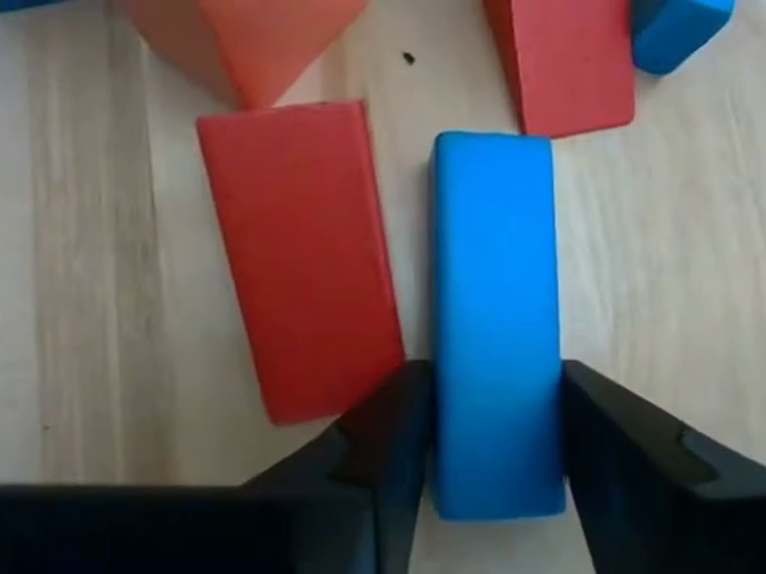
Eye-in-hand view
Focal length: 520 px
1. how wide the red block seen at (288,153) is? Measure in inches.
About 1.0 in.
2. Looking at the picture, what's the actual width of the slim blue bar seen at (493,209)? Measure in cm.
About 2.3 cm.
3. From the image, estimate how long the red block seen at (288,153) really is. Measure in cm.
About 5.2 cm.
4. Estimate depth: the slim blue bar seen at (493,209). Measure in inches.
About 3.7 in.
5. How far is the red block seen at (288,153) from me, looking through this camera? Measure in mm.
About 83 mm.
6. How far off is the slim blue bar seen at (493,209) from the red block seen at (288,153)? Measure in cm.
About 3.7 cm.
